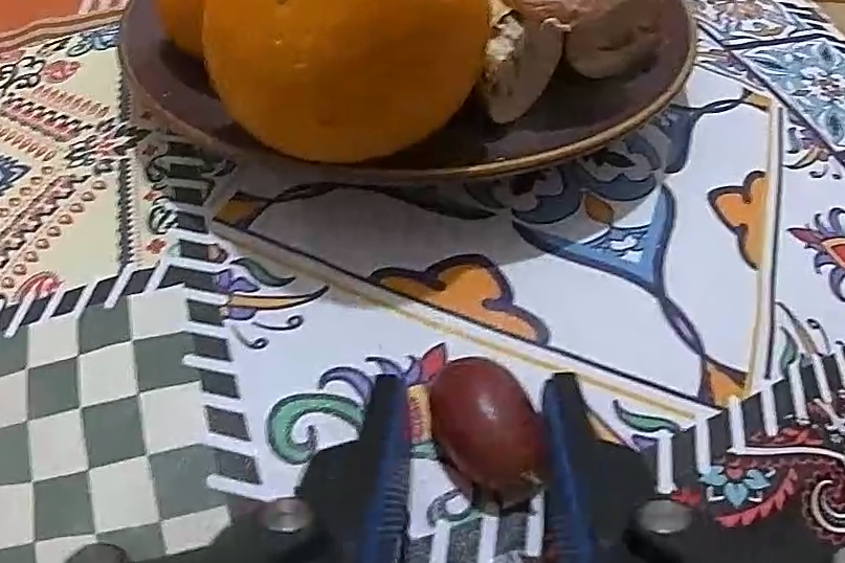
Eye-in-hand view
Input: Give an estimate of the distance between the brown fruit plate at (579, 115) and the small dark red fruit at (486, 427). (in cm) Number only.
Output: 9.7
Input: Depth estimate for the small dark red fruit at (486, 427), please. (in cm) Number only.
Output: 11.5
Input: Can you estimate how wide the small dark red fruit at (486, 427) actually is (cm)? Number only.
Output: 2.0
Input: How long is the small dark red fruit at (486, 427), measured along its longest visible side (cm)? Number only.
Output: 3.0
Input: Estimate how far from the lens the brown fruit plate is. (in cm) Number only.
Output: 17.8
